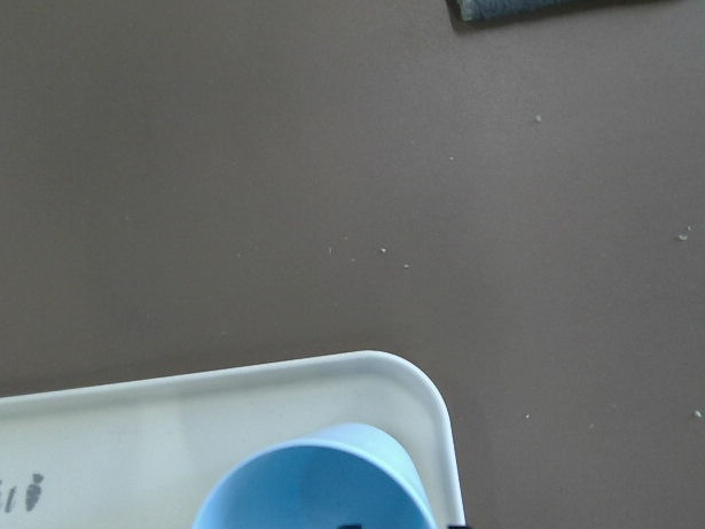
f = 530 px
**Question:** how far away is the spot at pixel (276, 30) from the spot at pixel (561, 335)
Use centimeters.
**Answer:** 20.2

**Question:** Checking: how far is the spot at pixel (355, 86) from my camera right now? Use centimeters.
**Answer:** 26.1

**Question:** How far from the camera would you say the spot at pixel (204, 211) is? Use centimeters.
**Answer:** 26.0

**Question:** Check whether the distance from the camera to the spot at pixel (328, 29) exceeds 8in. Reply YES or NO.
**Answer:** YES

